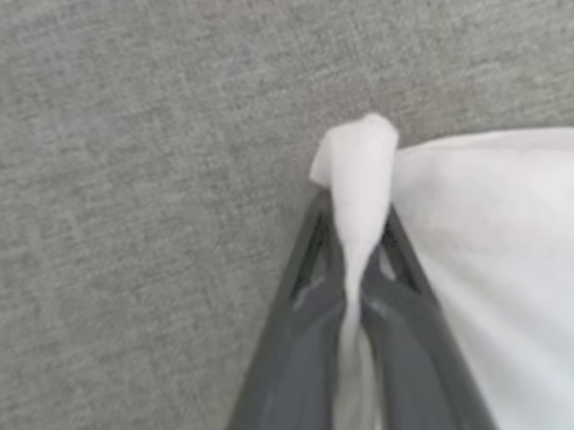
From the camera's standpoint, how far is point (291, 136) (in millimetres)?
117

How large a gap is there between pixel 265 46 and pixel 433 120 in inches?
1.47

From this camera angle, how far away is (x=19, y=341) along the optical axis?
13.2 centimetres

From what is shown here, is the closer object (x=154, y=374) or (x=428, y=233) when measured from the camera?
(x=428, y=233)

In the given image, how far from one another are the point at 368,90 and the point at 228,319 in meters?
0.055

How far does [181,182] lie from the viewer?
0.122 m

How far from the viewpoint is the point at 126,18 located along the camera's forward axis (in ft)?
0.391

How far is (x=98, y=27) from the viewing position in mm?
120

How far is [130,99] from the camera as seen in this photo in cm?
12.1

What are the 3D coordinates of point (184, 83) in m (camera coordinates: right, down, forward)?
(-0.021, -0.027, 0.119)

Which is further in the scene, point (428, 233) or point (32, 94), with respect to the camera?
point (32, 94)

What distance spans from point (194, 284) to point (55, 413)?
4.0 cm

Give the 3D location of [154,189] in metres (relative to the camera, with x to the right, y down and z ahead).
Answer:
(-0.027, -0.006, 0.123)

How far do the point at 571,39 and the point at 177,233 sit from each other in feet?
0.292

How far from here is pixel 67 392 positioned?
13.2 cm

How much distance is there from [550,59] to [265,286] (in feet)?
0.241

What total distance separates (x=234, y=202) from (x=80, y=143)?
35mm

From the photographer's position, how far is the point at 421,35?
11.0 centimetres

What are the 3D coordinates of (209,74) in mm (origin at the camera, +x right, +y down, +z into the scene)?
(-16, -29, 118)

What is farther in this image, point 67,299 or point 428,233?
point 67,299

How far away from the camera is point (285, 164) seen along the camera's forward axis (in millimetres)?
118
